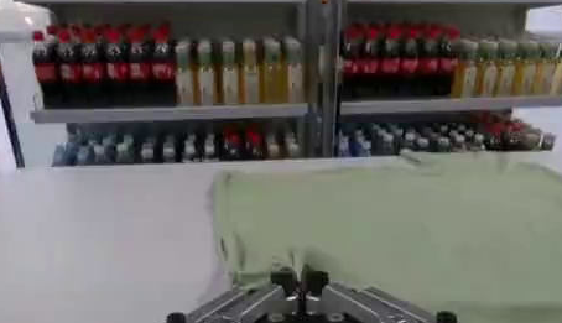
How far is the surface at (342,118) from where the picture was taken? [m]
1.67 m
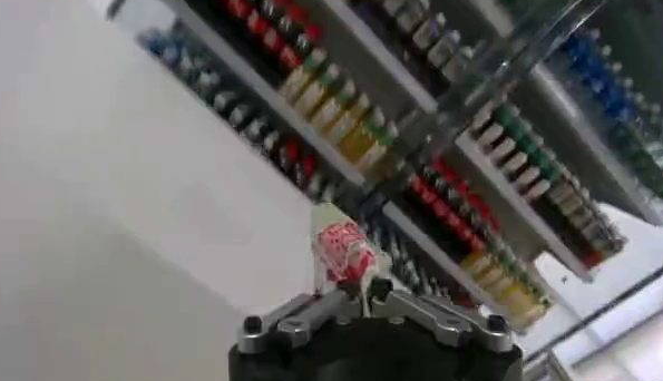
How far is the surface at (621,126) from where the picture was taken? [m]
1.32 m
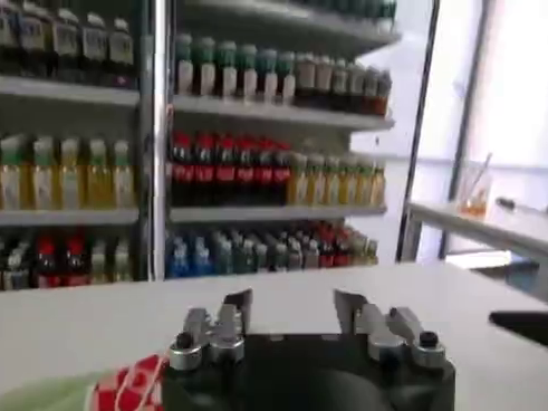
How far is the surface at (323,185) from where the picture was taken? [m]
1.43 m
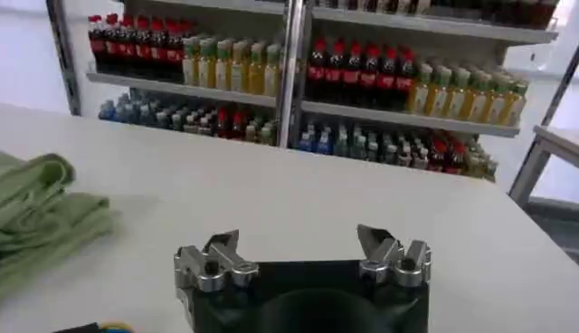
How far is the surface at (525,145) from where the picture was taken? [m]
1.69 m
